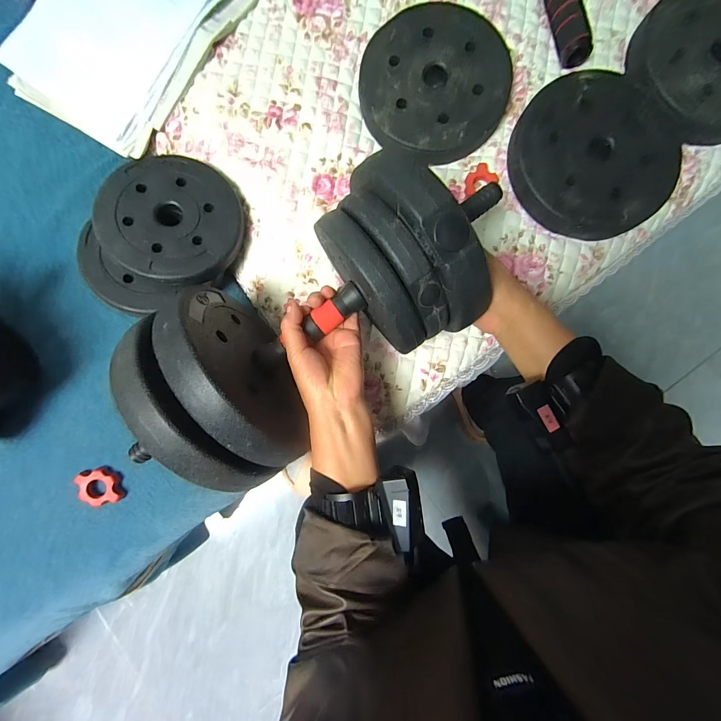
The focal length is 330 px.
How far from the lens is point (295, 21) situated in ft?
1.586

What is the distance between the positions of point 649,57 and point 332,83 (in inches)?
17.31

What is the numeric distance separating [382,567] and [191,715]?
88.4cm

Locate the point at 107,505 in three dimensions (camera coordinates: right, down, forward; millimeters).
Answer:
(-313, 180, 413)

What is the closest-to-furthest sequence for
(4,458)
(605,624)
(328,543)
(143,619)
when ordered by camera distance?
1. (605,624)
2. (328,543)
3. (4,458)
4. (143,619)

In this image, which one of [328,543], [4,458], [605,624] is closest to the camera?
[605,624]

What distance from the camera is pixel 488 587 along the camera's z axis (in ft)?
0.865

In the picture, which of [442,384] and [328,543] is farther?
[442,384]

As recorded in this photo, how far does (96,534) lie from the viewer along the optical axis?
0.417 meters

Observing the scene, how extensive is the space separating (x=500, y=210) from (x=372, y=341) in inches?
9.99

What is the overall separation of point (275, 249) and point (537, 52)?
1.560 ft

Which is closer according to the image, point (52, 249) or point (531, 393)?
point (531, 393)

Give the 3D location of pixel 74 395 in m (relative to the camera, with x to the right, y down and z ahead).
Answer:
(-0.367, 0.044, 0.429)

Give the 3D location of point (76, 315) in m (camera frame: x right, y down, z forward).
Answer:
(-0.376, -0.060, 0.443)

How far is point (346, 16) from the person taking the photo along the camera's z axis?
1.581 feet

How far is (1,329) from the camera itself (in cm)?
42.2

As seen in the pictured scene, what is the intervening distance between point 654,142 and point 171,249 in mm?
647

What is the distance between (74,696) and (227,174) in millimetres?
1158

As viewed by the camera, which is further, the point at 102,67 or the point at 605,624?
the point at 102,67

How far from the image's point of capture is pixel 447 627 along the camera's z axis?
239mm

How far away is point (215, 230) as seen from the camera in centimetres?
43.2

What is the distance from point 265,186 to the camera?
0.459 meters

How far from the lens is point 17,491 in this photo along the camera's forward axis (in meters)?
0.414
